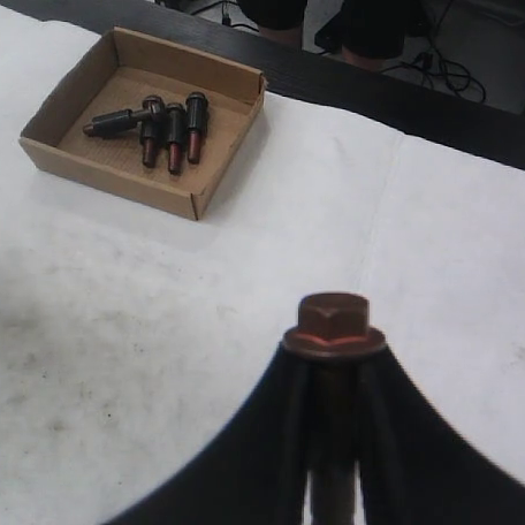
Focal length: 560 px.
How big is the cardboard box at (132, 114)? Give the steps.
Actual size ≈ 16.7 cm
Endpoints: (55, 88), (237, 149)
Size in the image = √((237 - 55)² + (149 - 88)²) = 192 px
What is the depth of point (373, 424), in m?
0.092
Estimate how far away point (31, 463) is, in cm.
37.4
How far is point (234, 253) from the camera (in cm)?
47.2
